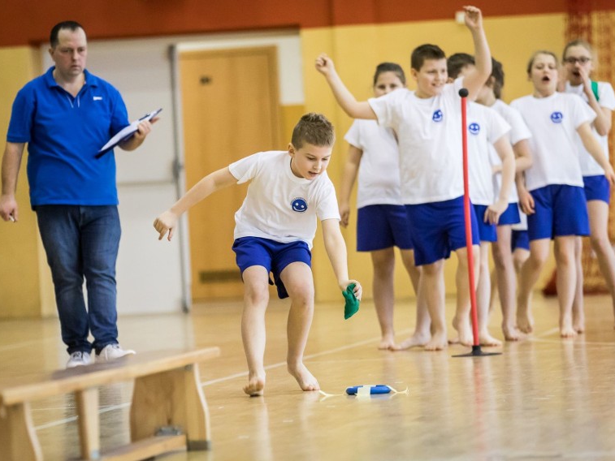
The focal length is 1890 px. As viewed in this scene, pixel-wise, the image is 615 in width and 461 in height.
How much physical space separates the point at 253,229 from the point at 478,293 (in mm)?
3187

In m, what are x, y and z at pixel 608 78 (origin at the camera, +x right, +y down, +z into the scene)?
(2.83, -1.43, 17.80)

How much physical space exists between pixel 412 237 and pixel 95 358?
1.77m

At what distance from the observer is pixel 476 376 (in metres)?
7.69

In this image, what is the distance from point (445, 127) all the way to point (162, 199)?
30.7ft

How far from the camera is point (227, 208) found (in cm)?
2189

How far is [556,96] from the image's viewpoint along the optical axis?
1120 cm

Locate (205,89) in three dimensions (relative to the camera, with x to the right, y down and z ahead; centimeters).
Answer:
(-117, -163, 2186)

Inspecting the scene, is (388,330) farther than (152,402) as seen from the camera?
Yes

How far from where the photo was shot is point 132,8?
61.6 feet

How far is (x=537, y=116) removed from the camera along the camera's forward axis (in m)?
11.2

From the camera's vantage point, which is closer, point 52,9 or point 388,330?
point 388,330

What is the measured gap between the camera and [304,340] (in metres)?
7.42

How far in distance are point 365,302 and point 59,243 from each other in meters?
9.00

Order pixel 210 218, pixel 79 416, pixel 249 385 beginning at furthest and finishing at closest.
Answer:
pixel 210 218 → pixel 249 385 → pixel 79 416

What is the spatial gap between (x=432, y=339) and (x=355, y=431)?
4.36 metres

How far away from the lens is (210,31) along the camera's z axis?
61.7ft

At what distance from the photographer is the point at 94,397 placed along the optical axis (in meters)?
4.68

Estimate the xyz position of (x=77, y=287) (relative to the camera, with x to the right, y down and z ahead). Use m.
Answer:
(-1.16, 0.29, 9.53)

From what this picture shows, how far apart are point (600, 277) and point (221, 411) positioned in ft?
37.3

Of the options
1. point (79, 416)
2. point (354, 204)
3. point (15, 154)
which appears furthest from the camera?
point (354, 204)

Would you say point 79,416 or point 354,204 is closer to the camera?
point 79,416

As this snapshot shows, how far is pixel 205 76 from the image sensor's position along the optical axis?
21.8m
